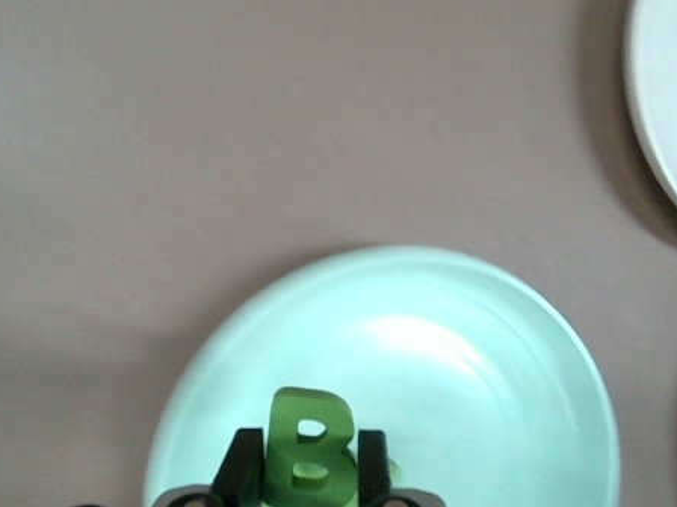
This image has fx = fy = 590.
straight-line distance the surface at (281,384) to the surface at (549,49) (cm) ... 20
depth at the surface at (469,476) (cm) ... 26
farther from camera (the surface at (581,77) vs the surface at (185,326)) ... surface at (581,77)
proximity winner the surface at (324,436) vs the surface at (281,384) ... surface at (324,436)
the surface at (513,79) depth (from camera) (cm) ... 27
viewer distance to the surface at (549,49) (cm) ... 27
